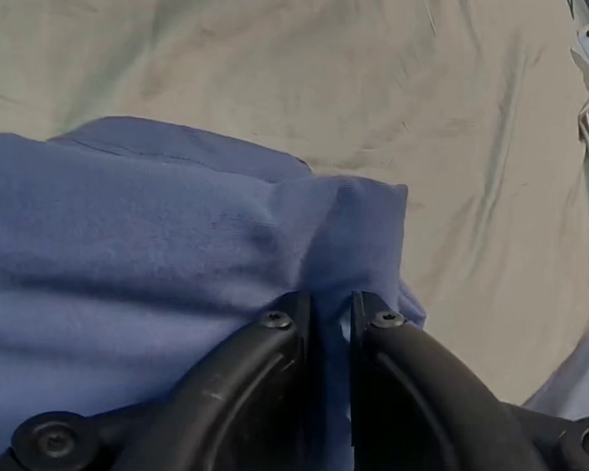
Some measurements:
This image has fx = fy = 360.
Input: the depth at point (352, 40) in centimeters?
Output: 18.5 centimetres
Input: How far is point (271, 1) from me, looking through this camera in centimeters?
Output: 16.2 centimetres
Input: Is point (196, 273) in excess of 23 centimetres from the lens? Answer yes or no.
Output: no
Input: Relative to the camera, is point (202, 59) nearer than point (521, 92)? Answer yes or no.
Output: yes
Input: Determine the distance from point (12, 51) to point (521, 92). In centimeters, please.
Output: 37.5 centimetres
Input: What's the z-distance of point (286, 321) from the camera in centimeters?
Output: 9.6 centimetres
